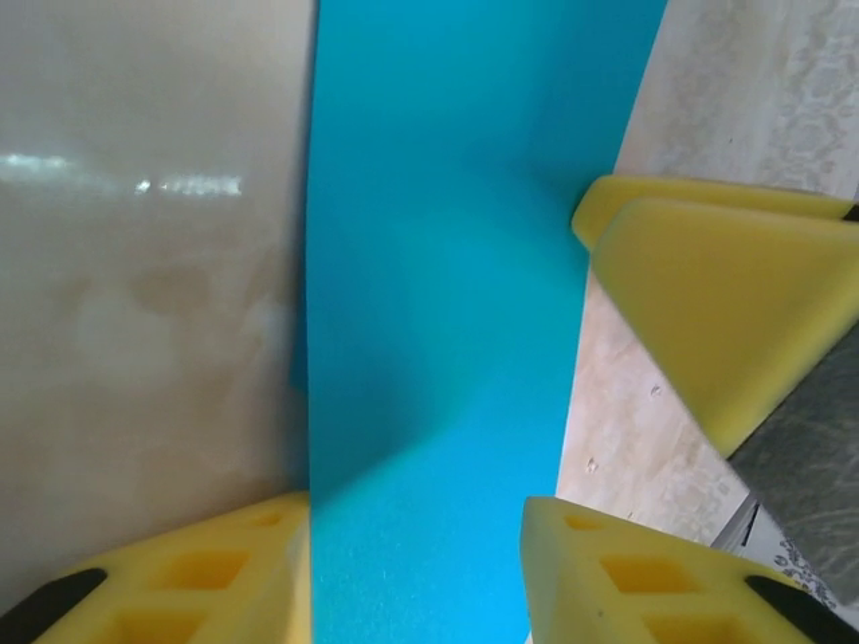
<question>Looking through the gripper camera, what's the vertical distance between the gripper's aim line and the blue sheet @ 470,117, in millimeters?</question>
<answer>up: 64</answer>
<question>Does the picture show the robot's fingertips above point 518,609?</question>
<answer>yes</answer>
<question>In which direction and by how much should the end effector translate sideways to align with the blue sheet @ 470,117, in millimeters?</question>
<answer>right: 8</answer>
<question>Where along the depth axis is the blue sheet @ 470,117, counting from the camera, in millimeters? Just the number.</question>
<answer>97</answer>
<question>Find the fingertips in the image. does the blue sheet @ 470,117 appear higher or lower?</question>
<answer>higher</answer>
